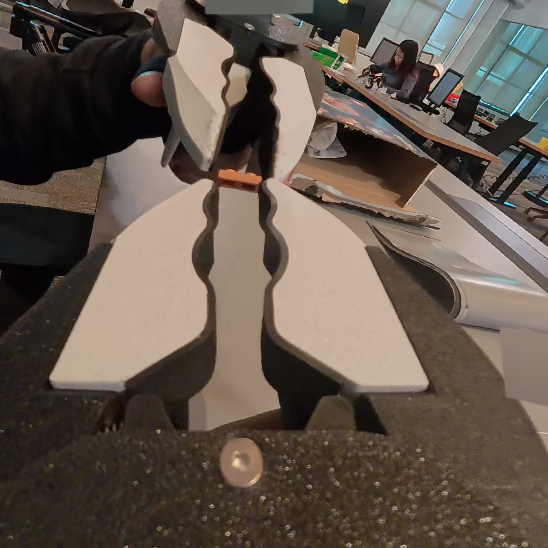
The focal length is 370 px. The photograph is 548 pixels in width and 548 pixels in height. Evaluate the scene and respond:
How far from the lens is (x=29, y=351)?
67 millimetres

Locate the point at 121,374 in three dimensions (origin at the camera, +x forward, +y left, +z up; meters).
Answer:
(0.066, 0.027, -0.017)

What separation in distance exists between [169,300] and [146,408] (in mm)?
24

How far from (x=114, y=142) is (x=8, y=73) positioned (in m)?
0.100

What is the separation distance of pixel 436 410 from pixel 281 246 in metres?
0.047

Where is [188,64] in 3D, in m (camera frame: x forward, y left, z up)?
(0.138, 0.037, 0.089)

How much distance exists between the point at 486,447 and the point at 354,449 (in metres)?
0.022

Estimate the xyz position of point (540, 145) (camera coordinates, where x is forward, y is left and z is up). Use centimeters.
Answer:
(414.3, -290.1, 147.4)

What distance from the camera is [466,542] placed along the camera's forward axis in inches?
2.05

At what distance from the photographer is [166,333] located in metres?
0.073

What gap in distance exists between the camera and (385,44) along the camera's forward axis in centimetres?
428.1

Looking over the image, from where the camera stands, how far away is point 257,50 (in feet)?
0.612

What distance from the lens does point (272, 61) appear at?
6.98 inches

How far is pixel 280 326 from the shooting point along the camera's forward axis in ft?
0.253

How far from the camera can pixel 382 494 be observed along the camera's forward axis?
2.14 inches

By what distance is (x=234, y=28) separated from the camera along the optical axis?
17.5cm
